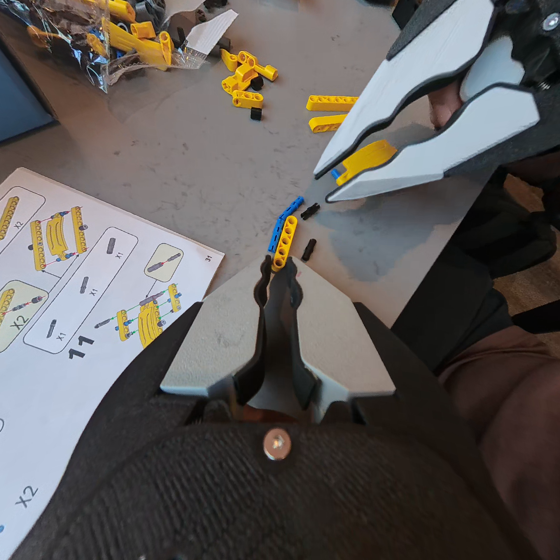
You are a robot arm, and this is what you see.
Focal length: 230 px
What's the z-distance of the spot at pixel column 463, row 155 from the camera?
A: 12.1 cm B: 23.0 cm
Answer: A
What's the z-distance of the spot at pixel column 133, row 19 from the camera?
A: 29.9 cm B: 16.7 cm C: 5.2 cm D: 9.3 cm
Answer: B
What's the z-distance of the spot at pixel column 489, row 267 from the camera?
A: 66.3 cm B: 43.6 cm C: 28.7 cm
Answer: A
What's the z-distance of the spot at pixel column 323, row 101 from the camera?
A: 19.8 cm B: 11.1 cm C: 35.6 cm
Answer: A
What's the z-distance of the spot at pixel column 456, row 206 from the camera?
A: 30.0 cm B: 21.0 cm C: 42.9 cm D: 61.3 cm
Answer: B
